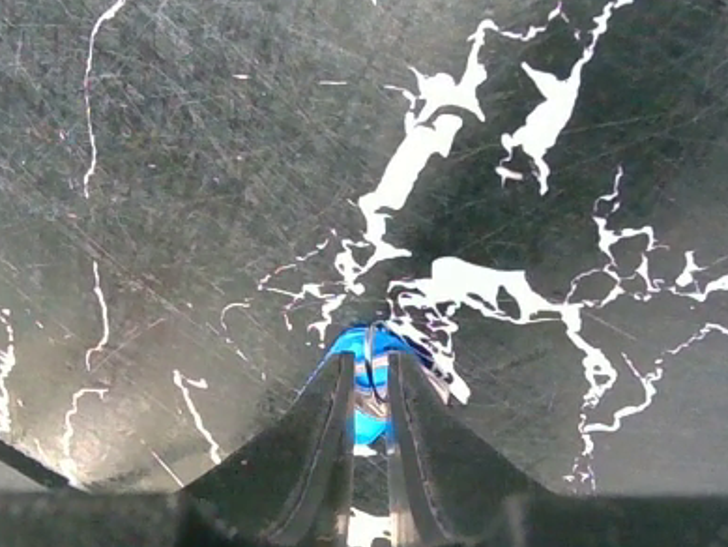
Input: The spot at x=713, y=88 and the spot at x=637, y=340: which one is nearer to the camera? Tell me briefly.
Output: The spot at x=713, y=88 is closer.
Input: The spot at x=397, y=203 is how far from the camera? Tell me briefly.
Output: It's 13.5 cm away.
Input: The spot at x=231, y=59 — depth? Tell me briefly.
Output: It's roughly 12.8 cm from the lens.
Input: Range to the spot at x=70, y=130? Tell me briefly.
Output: Approximately 15.6 cm.
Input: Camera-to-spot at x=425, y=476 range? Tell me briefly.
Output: I'd estimate 8.8 cm.
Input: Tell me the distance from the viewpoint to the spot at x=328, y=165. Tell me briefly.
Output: Roughly 13.5 cm.
